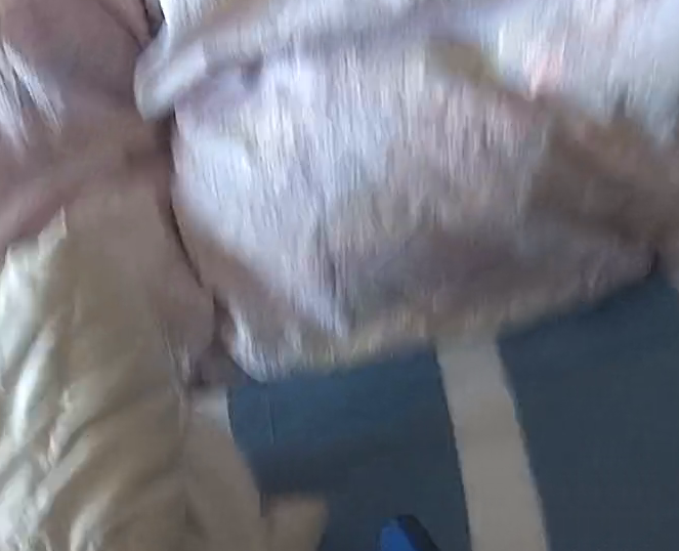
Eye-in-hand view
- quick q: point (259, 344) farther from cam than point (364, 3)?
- yes
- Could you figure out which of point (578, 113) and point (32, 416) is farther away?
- point (578, 113)
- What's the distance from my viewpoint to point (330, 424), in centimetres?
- 27.4 centimeters
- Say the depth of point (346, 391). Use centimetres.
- 28.8 centimeters
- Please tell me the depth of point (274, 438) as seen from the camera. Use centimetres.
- 27.6 centimeters
